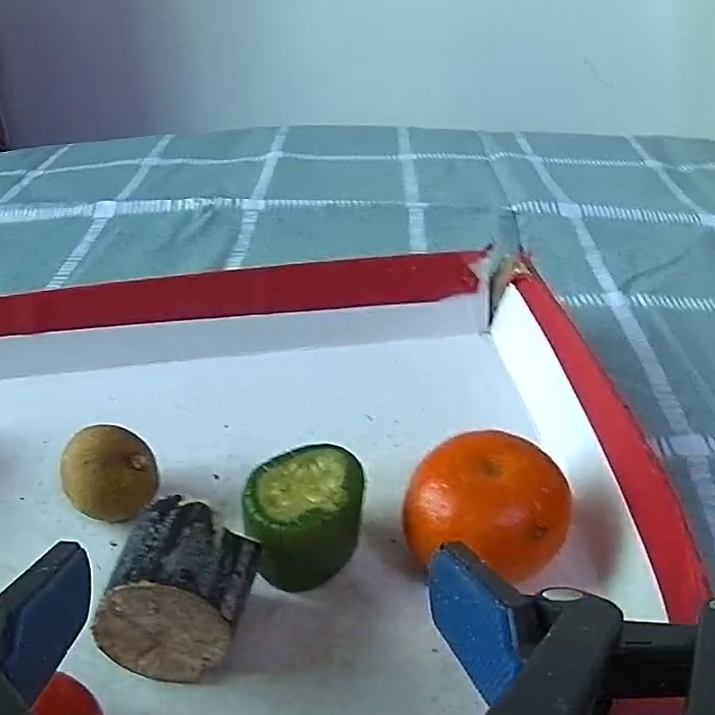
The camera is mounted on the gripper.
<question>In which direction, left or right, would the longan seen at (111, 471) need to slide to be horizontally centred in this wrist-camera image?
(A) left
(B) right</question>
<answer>B</answer>
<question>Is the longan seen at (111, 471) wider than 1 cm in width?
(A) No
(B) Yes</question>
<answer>B</answer>
